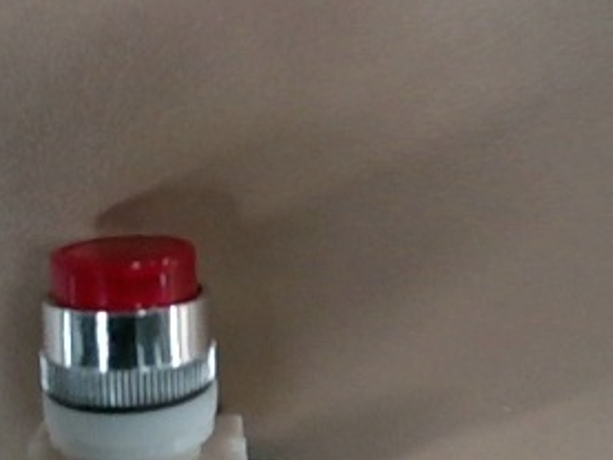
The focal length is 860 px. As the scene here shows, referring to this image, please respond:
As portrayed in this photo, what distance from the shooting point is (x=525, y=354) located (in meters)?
0.16

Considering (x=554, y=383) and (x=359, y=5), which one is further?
(x=554, y=383)

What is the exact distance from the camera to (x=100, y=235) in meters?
0.14

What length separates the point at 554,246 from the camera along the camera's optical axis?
150mm

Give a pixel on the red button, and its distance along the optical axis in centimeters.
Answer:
(127, 270), 12.4 centimeters

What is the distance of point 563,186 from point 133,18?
7.4 centimetres

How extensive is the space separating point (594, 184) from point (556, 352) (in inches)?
1.27

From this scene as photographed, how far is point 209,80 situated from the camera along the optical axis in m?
0.13

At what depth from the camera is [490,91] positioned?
136 millimetres

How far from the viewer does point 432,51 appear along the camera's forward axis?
0.433 feet

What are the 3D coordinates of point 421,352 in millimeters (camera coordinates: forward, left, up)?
(156, -20, -21)

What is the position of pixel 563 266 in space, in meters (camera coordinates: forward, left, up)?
(0.152, -0.043, -0.006)

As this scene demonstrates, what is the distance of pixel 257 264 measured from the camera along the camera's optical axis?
14.4 cm

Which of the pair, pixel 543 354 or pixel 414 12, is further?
pixel 543 354

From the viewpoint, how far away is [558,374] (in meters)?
0.16

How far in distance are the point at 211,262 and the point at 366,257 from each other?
0.03 m
